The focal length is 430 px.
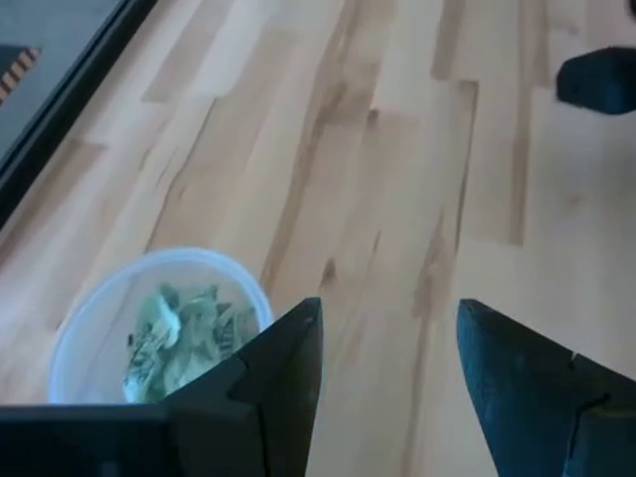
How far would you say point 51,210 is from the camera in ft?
1.22

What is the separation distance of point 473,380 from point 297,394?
4.0cm

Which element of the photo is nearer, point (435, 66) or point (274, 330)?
point (274, 330)

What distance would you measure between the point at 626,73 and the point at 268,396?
0.875ft

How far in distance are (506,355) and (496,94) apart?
1.081ft

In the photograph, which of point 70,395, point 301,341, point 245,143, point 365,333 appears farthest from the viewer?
point 245,143

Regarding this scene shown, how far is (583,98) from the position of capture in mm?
247

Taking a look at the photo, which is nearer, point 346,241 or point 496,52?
point 346,241

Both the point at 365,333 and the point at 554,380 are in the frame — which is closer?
the point at 554,380

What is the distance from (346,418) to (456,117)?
9.69 inches

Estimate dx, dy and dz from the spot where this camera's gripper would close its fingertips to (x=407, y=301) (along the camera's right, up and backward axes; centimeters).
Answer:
(4.0, -2.1, -17.1)

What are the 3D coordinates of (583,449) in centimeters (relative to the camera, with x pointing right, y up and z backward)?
(3.6, -2.9, -5.5)

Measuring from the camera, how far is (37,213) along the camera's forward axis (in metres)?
0.37

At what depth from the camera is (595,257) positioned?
0.885ft

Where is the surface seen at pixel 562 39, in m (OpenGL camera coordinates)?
(0.219, 0.179, -0.367)

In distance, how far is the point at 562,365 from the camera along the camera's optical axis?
0.219 feet

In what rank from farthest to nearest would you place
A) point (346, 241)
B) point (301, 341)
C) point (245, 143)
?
point (245, 143)
point (346, 241)
point (301, 341)

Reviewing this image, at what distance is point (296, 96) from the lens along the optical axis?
1.271ft

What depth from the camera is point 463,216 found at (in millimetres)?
301

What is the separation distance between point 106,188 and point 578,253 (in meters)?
0.37

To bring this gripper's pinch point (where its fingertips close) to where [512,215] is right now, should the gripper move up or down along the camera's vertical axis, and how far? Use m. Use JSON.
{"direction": "up", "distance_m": 0.037}

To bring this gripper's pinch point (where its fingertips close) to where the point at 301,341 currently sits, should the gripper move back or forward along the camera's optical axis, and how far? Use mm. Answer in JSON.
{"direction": "back", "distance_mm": 28}

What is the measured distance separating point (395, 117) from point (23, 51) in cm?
220.7

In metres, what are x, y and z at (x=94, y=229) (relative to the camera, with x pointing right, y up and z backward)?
(-0.176, 0.007, -0.353)

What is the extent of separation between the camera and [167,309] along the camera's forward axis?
215 mm

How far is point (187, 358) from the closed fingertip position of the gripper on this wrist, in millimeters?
136

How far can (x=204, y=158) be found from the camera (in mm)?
369
